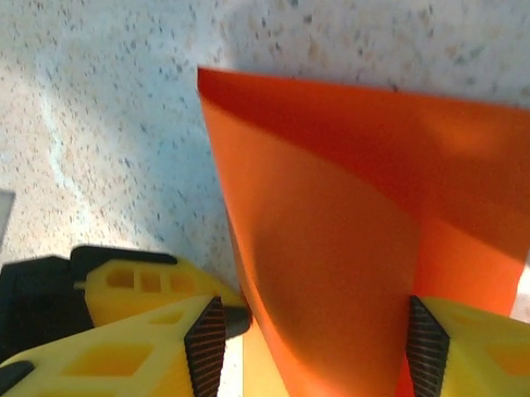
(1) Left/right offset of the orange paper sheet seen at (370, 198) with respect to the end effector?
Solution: right: 0.6 in
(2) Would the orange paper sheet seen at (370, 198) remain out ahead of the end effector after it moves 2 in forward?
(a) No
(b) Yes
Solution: (a)
